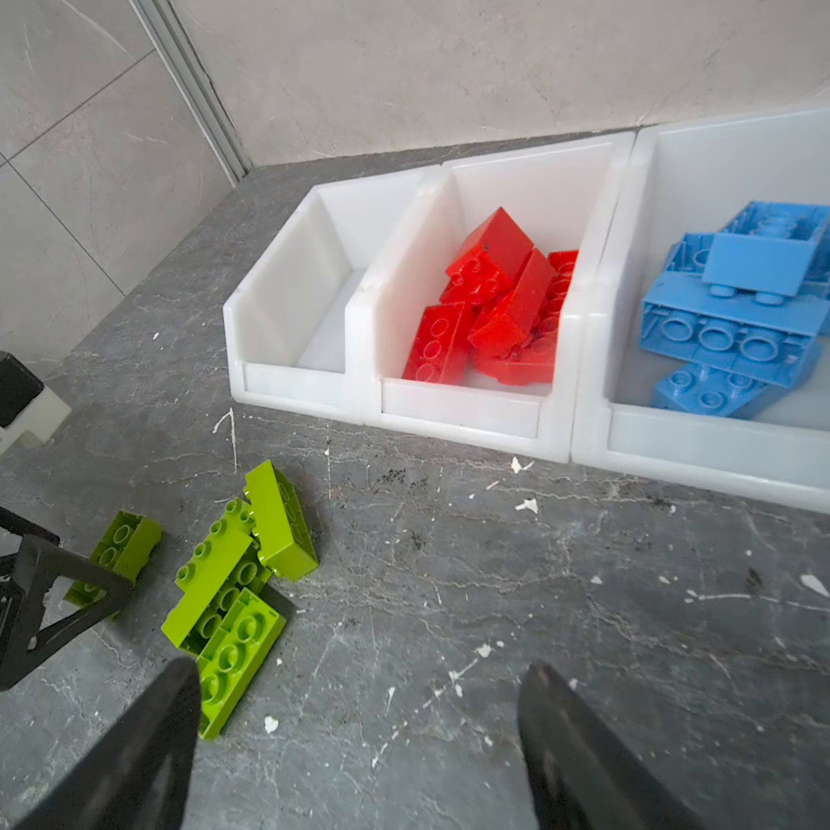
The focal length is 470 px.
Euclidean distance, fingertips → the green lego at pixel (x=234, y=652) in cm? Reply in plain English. My estimate: 18.6 cm.
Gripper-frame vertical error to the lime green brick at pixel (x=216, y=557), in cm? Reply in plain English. Shift 10.3 cm down.
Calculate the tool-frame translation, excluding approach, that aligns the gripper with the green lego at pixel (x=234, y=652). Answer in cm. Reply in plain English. Move the gripper 6.6 cm left and 13.5 cm down.
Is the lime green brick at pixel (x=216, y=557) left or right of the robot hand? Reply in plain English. Confirmed: left.
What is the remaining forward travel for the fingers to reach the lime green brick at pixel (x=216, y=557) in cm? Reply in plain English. 14.4 cm more.
